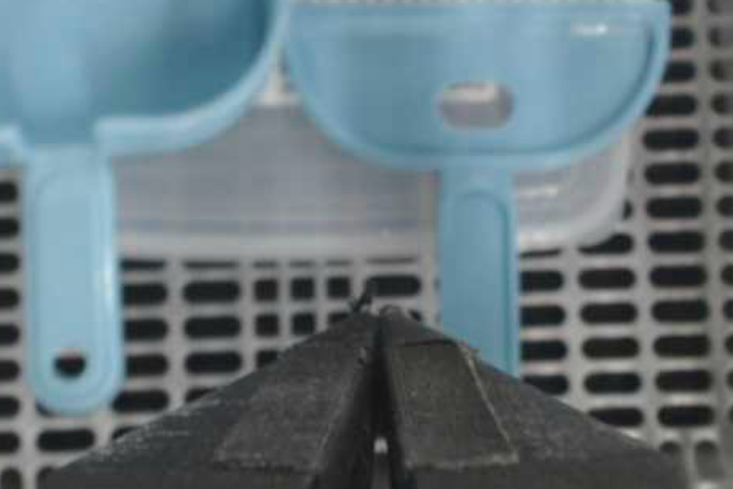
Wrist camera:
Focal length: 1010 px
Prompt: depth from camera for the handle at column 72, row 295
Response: about 29.1 centimeters

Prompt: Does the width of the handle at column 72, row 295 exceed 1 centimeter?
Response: yes

